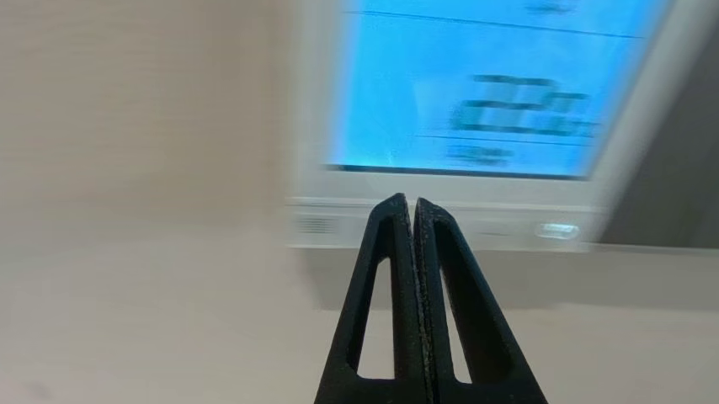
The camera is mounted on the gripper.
(1) Looking at this photo, what's the depth of the spot at (338,8)? Give it in cm. A rough figure will do. Tell me briefly.
Solution: 11 cm.
(2) distance from the spot at (681,145) to the spot at (13,309)? Give it in cm. A rough figure will do. Tell me briefly.
Solution: About 20 cm apart.
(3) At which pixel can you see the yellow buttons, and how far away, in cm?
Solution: I can't tell, because I don't see any yellow buttons.
